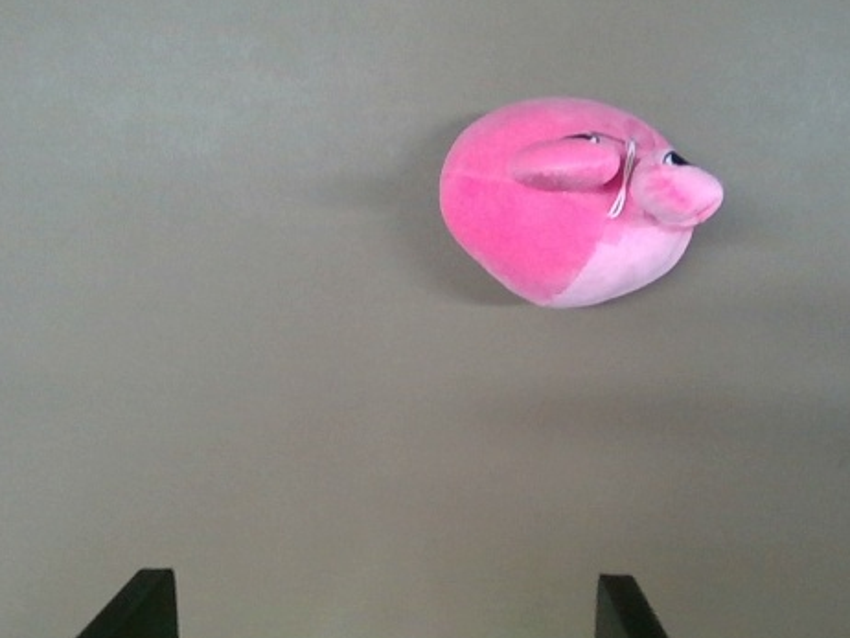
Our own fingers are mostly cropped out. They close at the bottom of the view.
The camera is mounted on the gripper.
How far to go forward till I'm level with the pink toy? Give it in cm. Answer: 29.2 centimetres
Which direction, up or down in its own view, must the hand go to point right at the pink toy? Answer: up
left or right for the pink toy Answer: right
